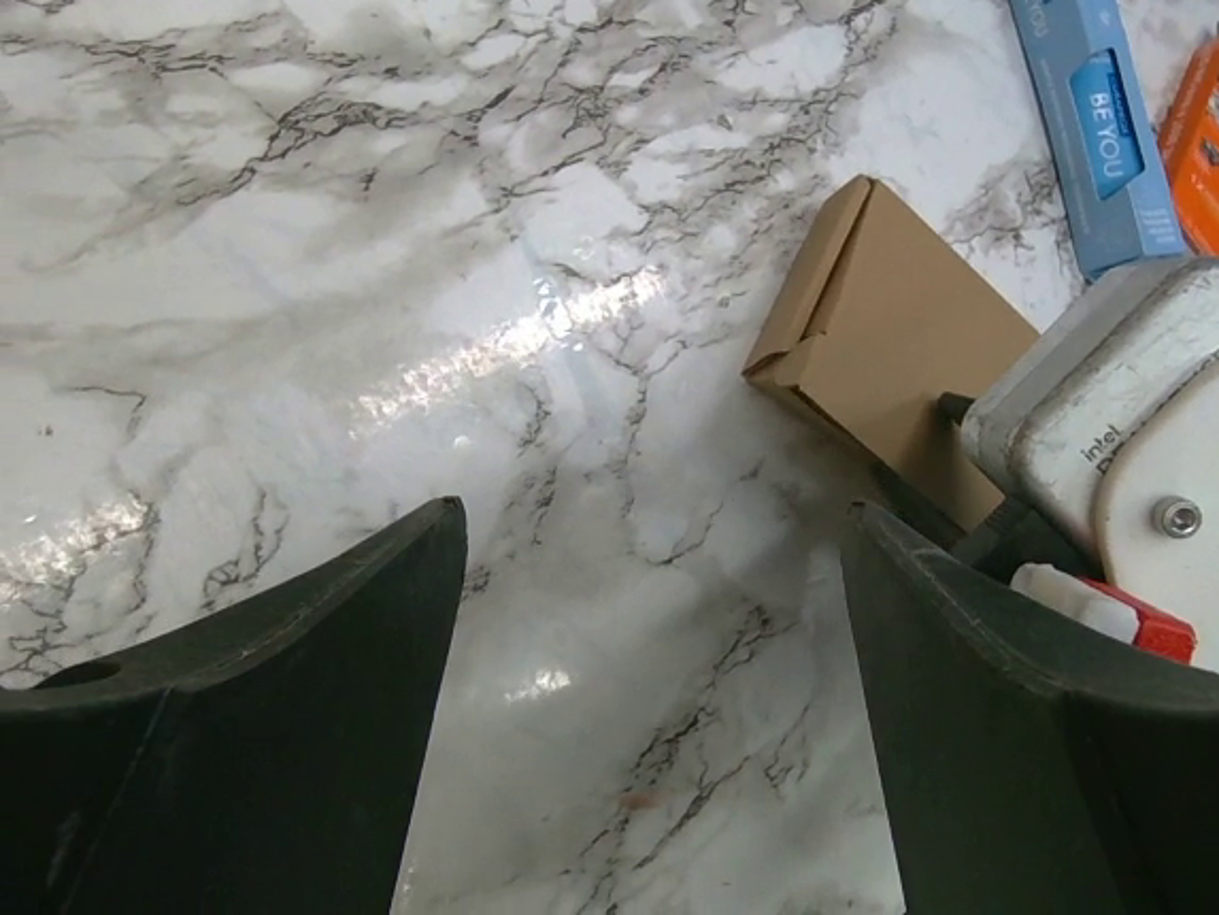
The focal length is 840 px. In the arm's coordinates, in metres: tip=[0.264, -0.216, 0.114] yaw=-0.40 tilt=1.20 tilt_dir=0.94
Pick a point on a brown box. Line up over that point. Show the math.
Brown box: pixel (881, 324)
Where the gripper would land: (489, 563)
Gap right in the picture ≈ 0.113 m
Gap up in the picture ≈ 0.077 m
Picture right, in the arm's axes = (cos(yaw), sin(yaw)) = (cos(-0.40), sin(-0.40)) = (0.921, -0.389)
Picture up, in the arm's axes = (-sin(yaw), cos(yaw)) = (0.389, 0.921)
Move = gap right × picture right + gap up × picture up = 0.113 × (0.921, -0.389) + 0.077 × (0.389, 0.921) = (0.134, 0.027) m
Target = tip + move = (0.264, -0.216) + (0.134, 0.027) = (0.398, -0.189) m
Length of the move = √(0.134² + 0.027²) = 0.137 m
Lined up before moving (within 0.02 m)? 0.137 ≥ 0.02, so no
